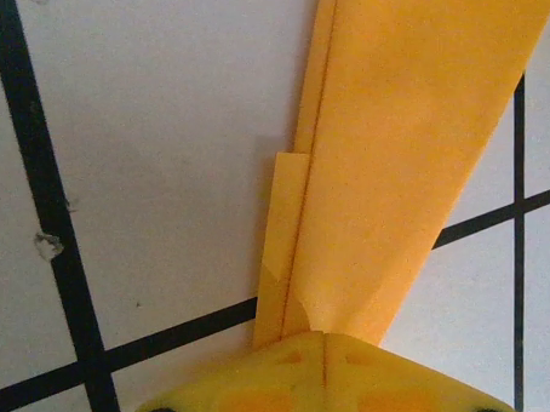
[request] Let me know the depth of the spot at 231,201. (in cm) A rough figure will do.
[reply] approximately 8 cm
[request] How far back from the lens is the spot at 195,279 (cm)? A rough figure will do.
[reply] approximately 8 cm
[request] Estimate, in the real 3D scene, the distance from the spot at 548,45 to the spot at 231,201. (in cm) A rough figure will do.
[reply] approximately 9 cm
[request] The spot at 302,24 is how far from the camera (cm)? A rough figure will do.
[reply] approximately 8 cm
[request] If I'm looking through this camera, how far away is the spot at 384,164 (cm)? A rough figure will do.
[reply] approximately 9 cm
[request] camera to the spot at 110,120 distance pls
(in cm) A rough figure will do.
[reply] approximately 7 cm
